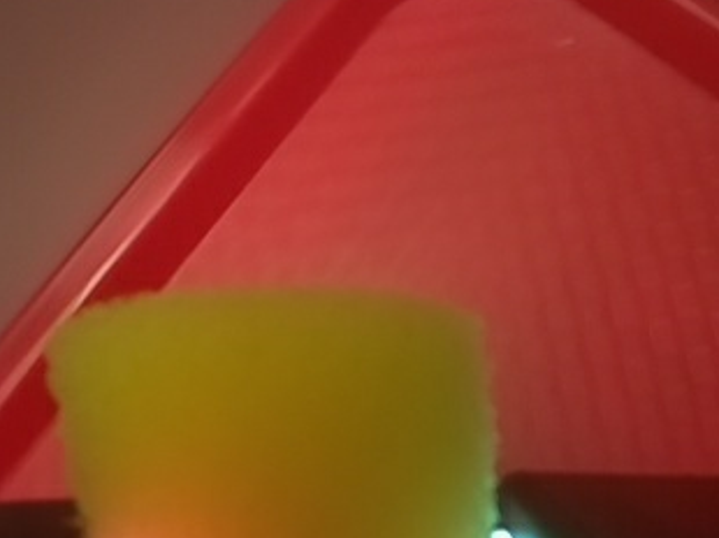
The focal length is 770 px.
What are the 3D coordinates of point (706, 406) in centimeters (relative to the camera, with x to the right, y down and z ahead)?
(8.7, 3.5, 19.7)

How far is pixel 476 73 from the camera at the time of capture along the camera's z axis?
212 millimetres

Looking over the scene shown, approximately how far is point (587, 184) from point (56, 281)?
5.51 inches

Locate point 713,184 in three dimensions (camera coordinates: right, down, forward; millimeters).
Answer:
(94, -23, 209)

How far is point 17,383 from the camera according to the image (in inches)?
7.10

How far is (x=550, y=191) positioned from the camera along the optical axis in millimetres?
206

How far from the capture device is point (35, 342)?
183 mm

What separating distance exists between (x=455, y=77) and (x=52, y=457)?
0.483ft

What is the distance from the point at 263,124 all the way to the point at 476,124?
5.7 cm

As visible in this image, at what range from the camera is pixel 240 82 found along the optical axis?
0.644 ft

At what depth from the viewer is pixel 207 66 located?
0.192m

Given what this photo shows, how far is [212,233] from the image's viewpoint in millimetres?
200

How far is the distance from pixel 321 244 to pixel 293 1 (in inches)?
2.58

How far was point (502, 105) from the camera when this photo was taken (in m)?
0.211

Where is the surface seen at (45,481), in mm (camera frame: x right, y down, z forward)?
(-80, 54, 187)

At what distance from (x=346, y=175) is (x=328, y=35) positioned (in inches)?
1.48

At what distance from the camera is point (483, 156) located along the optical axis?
207 mm
